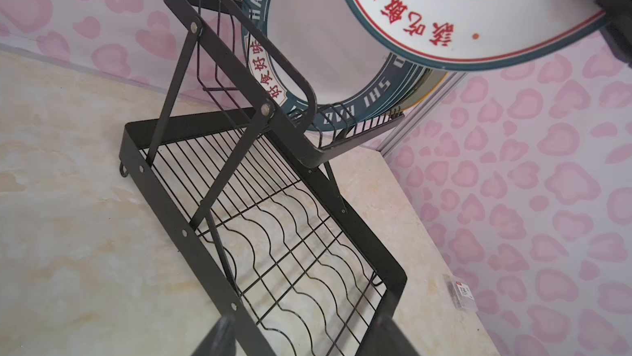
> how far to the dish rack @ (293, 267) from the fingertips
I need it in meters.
0.33
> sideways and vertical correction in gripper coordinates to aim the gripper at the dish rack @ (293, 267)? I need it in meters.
left 0.01, down 0.22
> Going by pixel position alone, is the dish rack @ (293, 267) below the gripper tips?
no
